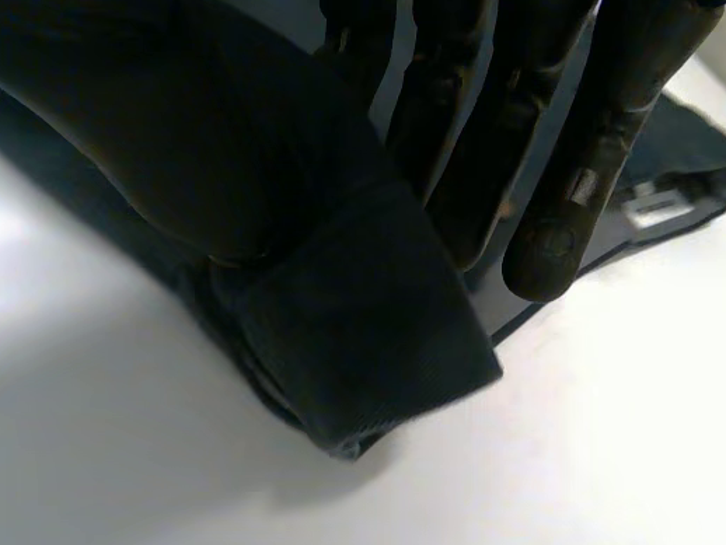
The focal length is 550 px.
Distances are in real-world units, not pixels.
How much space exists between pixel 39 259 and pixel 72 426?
0.134 feet

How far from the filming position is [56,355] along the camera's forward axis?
118 mm

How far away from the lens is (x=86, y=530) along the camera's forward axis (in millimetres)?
103

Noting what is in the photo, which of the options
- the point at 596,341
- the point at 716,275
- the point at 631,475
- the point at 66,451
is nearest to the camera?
the point at 66,451

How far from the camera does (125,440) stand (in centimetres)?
11.5

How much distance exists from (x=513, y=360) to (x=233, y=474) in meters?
0.104

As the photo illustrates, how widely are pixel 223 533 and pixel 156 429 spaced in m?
0.026

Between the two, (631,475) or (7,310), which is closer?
(7,310)

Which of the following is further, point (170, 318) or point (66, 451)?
point (170, 318)

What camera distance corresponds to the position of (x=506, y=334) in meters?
0.191

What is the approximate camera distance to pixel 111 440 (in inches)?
4.48

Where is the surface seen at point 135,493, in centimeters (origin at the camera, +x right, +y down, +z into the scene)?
(-4.6, 4.5, 11.0)

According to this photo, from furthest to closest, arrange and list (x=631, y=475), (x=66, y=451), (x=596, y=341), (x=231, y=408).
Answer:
(x=596, y=341) → (x=631, y=475) → (x=231, y=408) → (x=66, y=451)

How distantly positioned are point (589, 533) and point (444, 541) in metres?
0.054

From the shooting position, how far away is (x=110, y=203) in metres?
0.143

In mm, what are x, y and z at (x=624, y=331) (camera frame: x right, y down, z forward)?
(110, 25, 230)

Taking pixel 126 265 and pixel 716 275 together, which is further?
pixel 716 275

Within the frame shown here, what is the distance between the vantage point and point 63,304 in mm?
125

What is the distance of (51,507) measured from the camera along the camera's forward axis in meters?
0.103

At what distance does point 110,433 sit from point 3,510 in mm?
22

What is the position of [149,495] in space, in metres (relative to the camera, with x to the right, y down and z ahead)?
(-0.044, 0.046, 0.111)

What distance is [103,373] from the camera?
121mm

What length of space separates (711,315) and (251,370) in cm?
25.0
